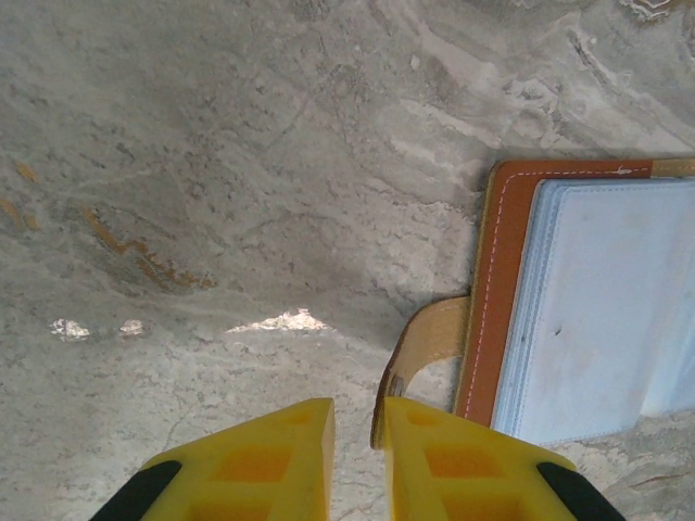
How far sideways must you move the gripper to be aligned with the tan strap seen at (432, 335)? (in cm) Around 2.3cm right.
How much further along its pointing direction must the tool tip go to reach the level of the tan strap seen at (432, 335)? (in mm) Estimated 40mm.
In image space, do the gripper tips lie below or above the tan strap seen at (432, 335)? The gripper tips appear below the tan strap seen at (432, 335) in the picture.
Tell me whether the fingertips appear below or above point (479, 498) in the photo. In the photo, the fingertips are above point (479, 498).
